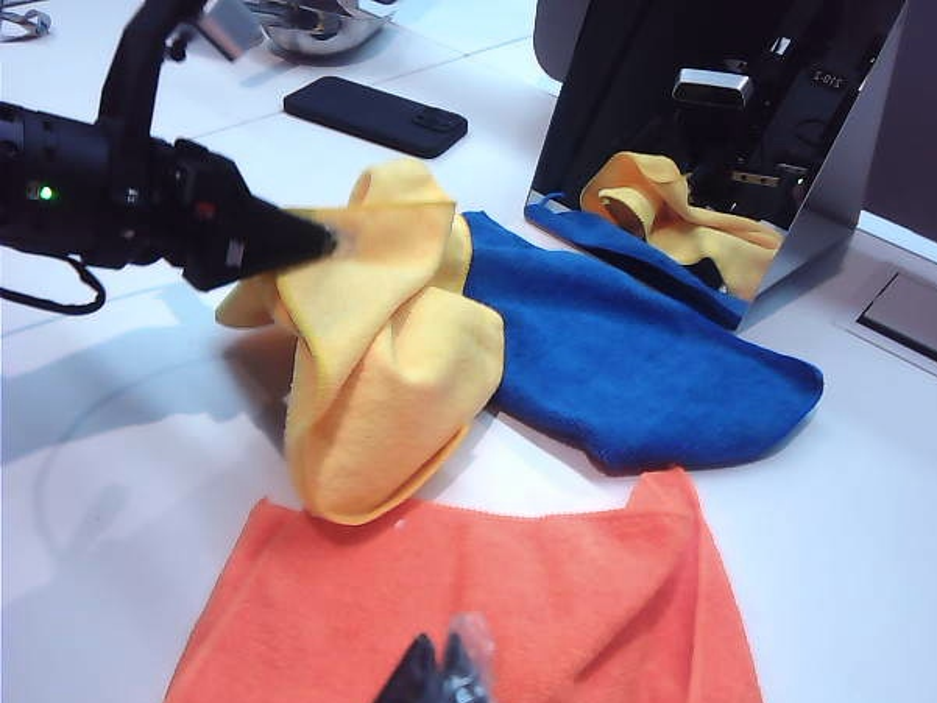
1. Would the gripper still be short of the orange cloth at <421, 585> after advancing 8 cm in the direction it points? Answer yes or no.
Yes.
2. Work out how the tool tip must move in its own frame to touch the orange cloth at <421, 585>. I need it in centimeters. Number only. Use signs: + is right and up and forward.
[-3.3, -16.4, 15.7]
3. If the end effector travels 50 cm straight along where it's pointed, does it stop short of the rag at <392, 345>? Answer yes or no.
No.
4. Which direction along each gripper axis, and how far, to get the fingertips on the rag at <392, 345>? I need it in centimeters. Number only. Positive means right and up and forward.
[-5.2, -8.6, 23.4]
